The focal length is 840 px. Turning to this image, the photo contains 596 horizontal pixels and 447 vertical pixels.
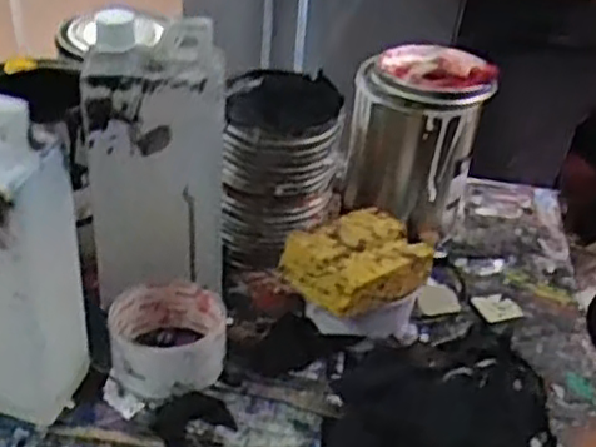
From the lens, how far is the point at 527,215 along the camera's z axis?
0.848 metres

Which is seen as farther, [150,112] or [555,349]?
[555,349]

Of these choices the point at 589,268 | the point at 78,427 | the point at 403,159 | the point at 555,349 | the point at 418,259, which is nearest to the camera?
the point at 78,427

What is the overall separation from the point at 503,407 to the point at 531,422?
0.019m

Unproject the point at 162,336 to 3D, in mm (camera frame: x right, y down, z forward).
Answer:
(-103, 85, 628)

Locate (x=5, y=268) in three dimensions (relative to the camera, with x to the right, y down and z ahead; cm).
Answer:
(-16.7, 2.6, 47.2)

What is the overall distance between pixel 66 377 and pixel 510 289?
0.396 m

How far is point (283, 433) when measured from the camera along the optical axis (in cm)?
55.9

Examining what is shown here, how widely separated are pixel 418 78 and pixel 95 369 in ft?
1.156

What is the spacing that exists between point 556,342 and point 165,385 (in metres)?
0.327

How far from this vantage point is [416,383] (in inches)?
19.34

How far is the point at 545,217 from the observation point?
849 millimetres

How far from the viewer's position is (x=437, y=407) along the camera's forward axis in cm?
49.0

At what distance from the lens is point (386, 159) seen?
770mm

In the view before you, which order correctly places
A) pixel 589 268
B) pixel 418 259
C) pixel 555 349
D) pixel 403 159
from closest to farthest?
pixel 418 259
pixel 555 349
pixel 403 159
pixel 589 268

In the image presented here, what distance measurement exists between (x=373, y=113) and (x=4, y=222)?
371mm

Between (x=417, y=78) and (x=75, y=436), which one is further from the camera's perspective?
(x=417, y=78)

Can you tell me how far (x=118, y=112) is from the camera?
557 mm

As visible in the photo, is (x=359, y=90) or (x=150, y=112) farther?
(x=359, y=90)

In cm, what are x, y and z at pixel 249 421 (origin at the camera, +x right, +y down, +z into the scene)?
(-3.3, 13.6, 56.8)

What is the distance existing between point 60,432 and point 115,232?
15.0 cm

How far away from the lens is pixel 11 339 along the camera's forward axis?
510 millimetres

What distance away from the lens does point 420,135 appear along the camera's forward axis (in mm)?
726
